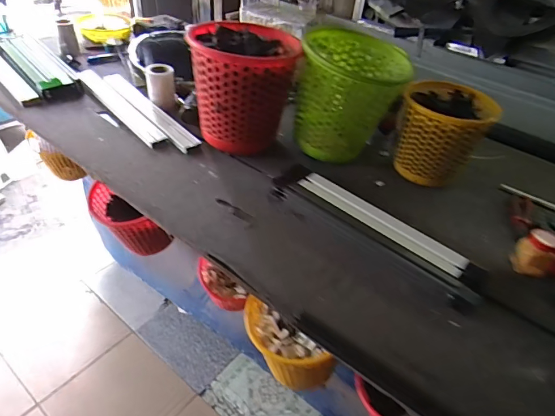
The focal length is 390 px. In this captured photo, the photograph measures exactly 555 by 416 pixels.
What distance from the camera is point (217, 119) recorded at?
90.5 centimetres

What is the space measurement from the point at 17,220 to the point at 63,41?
154.8 centimetres

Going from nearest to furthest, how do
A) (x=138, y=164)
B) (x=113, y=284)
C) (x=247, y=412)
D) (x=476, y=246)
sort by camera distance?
(x=476, y=246) → (x=138, y=164) → (x=247, y=412) → (x=113, y=284)

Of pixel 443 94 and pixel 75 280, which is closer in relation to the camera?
pixel 443 94

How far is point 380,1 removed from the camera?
2278 mm

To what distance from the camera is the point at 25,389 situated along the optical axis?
163.0cm

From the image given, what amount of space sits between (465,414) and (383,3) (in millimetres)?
2325

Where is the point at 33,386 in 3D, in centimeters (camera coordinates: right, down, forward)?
(-103.5, 75.8, 163.5)

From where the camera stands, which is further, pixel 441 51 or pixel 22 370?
pixel 441 51

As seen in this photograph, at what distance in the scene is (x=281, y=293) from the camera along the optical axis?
26.06 inches

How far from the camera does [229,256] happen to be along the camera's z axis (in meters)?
0.704

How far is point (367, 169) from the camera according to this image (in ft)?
3.280

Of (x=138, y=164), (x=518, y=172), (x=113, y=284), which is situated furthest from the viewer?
(x=113, y=284)

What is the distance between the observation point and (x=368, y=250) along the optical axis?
732mm

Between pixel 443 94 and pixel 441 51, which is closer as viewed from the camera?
pixel 443 94

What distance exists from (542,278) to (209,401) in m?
1.364

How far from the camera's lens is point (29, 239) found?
232.2 centimetres

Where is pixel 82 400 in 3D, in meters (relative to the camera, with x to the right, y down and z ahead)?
(-0.805, 0.797, 1.593)

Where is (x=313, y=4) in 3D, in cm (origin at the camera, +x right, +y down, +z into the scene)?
(23.6, -132.0, 250.0)

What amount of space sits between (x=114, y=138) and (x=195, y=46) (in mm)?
343

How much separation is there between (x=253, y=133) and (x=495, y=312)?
63.7 cm

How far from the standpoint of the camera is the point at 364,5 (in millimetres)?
2345

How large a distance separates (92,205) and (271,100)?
0.747 metres
